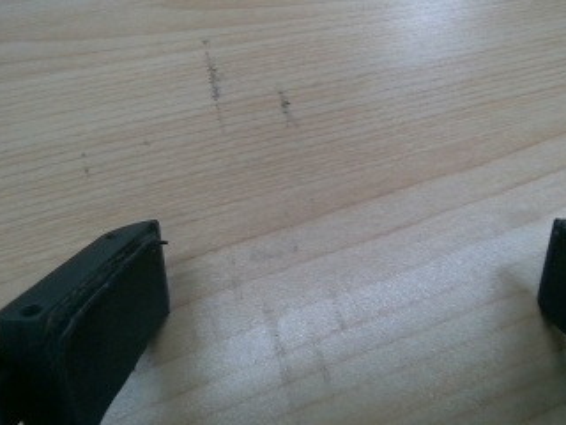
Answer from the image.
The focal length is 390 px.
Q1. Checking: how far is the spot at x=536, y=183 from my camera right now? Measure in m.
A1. 0.105 m

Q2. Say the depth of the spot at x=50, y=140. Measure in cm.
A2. 12.7 cm

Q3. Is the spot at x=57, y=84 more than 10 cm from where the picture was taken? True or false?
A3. True

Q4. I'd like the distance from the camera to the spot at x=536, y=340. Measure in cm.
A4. 8.7 cm

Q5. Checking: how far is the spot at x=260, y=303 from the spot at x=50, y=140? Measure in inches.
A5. 3.4 in

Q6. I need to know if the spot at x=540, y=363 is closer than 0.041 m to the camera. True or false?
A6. False

